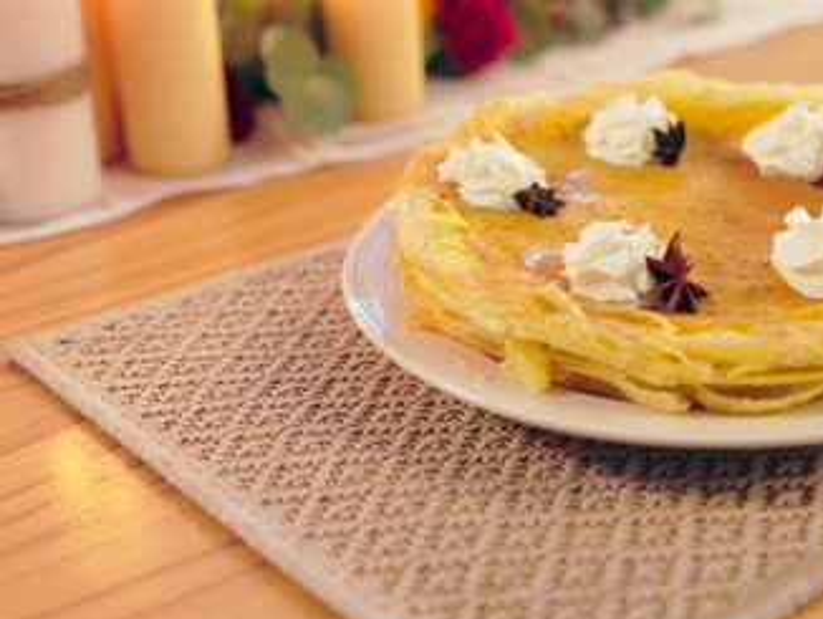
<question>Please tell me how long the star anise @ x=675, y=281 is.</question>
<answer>2.7 centimeters</answer>
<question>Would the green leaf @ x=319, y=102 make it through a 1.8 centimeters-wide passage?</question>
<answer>Nope</answer>
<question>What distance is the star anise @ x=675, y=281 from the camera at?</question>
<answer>75.5 centimeters</answer>
